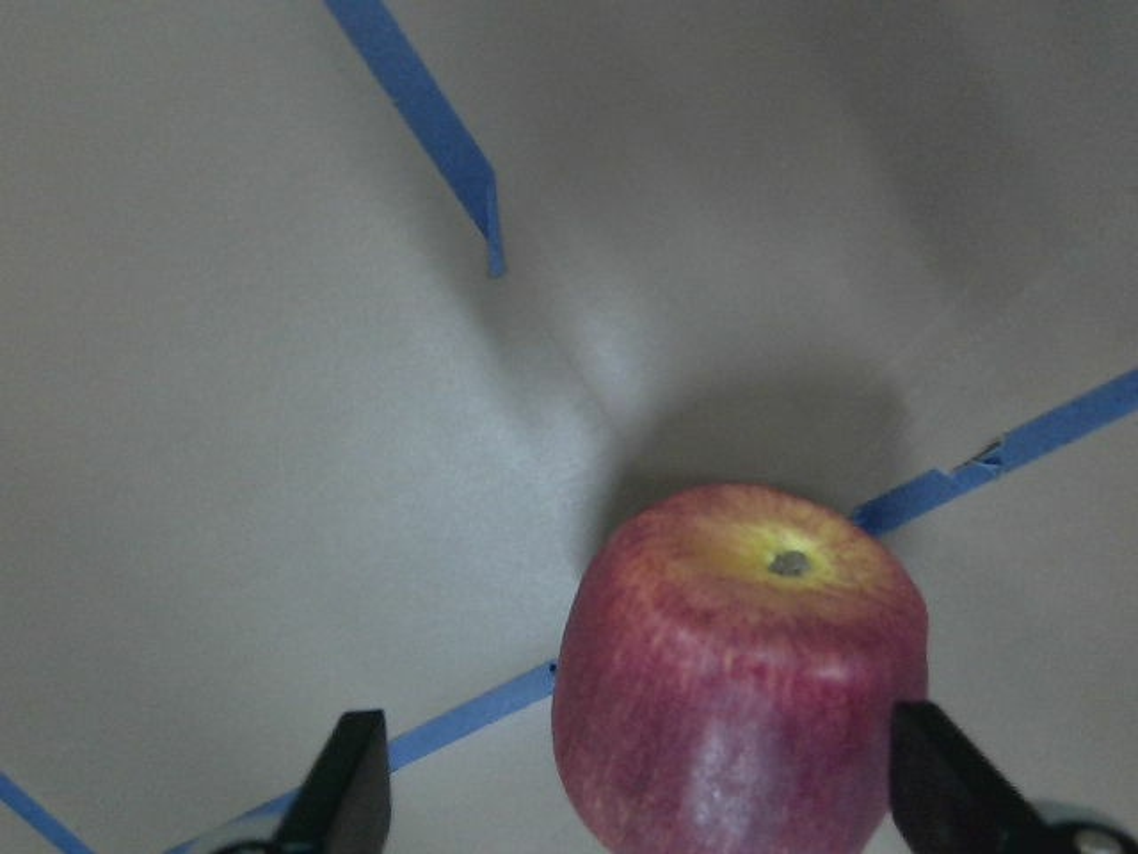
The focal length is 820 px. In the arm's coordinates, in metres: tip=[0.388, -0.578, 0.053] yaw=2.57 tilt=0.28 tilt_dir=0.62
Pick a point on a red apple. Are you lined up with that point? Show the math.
Red apple: pixel (744, 641)
Spot straight below the gripper: (635, 730)
Offset right in the picture: about 0.020 m
Offset up in the picture: about 0.023 m
Picture right, in the arm's axes = (cos(yaw), sin(yaw)) = (cos(2.57), sin(2.57)) = (-0.841, 0.541)
Picture up, in the arm's axes = (-sin(yaw), cos(yaw)) = (-0.541, -0.841)
Move = offset right * picture right + offset up * picture up = 0.020 * (-0.841, 0.541) + 0.023 * (-0.541, -0.841) = (-0.029, -0.009) m
Target = tip + move = (0.388, -0.578) + (-0.029, -0.009) = (0.359, -0.587) m
Distance to move = sqrt((-0.029)^2 + (-0.009)^2) = 0.030 m
Lined up (within 0.02 m)? 0.030 >= 0.02, so no
